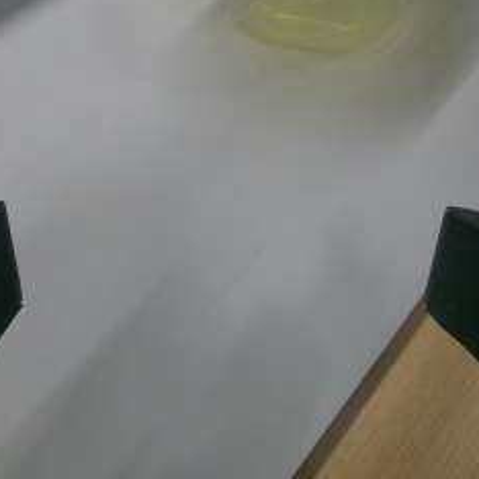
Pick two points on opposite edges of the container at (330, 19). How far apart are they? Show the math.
Physical size ≈ 6.9 cm
Opposite edges: (238, 21), (398, 21)
Size in the image = 398 - 238 = 160 px
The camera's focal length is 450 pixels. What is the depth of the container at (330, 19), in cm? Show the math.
Distance = focal length · physical size / size in the image = 450 · 6.9 / 160 = 19.4 cm
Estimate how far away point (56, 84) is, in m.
0.184
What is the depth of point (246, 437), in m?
0.114
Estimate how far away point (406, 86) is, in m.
0.171
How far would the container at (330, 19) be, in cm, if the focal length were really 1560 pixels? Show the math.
Distance = focal length · physical size / size in the image = 1560 · 6.9 / 160 = 67.3 cm
